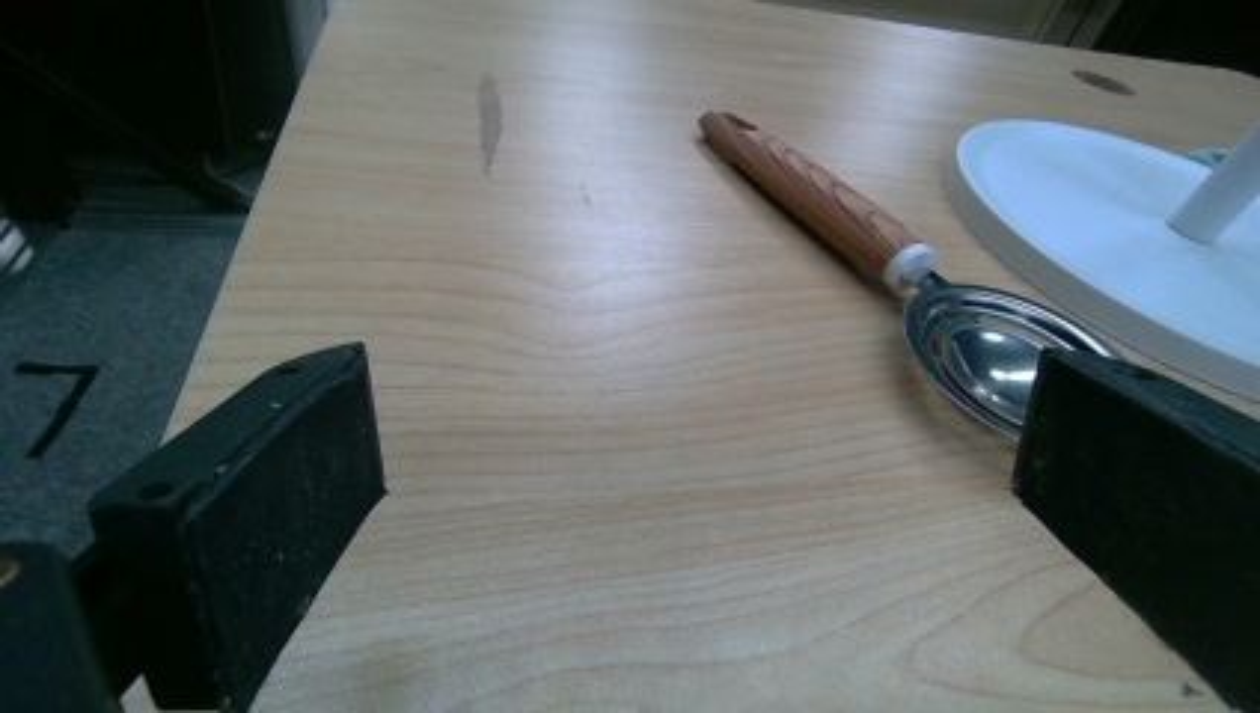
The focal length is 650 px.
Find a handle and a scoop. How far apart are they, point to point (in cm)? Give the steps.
Handle: at (881, 248), depth ≈ 21.3 cm
Scoop: at (982, 334), depth ≈ 19.3 cm
Offset across the image ≈ 3.7 cm
Depth offset = 21.3 − 19.3 = 2.0 cm
Total distance = √(offset across the image² + depth offset²) = √(3.7² + 2.0²) = 4.2 cm
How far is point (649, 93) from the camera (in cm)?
31.3
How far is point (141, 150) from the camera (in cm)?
109.9
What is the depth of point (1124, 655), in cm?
13.7
